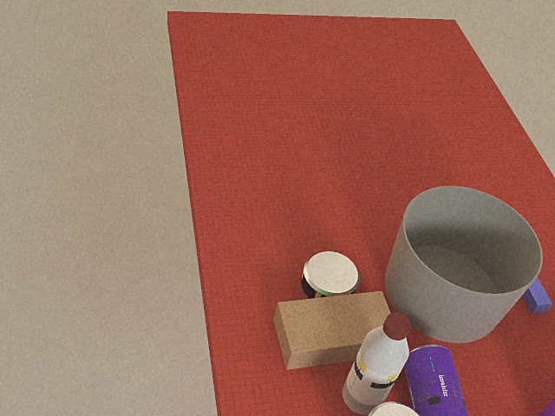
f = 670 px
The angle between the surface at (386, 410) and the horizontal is 1 deg.
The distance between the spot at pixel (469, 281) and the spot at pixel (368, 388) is 31.7 cm.
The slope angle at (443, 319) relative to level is 86 deg.
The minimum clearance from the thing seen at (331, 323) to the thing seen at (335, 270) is 0.6 cm.
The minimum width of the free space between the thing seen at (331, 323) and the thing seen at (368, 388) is 2.4 cm.
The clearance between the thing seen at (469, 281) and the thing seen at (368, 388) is 10.7 cm.
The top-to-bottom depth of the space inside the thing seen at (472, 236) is 12.9 cm.
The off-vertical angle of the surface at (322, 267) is 90 deg.
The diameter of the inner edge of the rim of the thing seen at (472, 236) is 19.6 cm.
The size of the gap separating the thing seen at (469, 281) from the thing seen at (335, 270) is 4.5 cm.
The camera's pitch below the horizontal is 46 deg.
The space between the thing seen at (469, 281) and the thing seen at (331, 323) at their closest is 2.5 cm.
